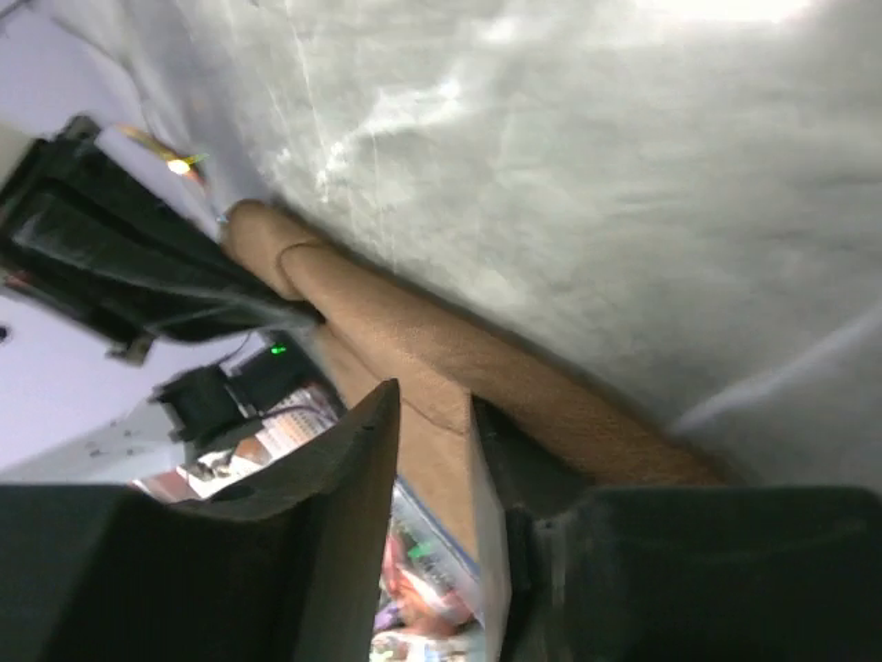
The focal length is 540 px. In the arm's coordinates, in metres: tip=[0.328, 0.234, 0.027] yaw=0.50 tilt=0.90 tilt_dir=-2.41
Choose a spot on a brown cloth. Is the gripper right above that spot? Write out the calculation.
Brown cloth: at (383, 331)
Going straight down, the gripper lands at: (437, 391)
Error right in the image ≈ -0.023 m
Error up in the image ≈ 0.004 m
Image right, in the arm's axes = (cos(yaw), sin(yaw)) = (cos(0.50), sin(0.50)) = (0.878, 0.479)
Image up, in the arm's axes = (-sin(yaw), cos(yaw)) = (-0.479, 0.878)
Move = error right × image right + error up × image up = -0.023 × (0.878, 0.479) + 0.004 × (-0.479, 0.878) = (-0.022, -0.008) m
New position = tip + move = (0.328, 0.234) + (-0.022, -0.008) = (0.306, 0.226) m
Distance to move = √((-0.022)² + (-0.008)²) = 0.023 m
Lined up (within 0.02 m)? 0.023 ≥ 0.02, so no
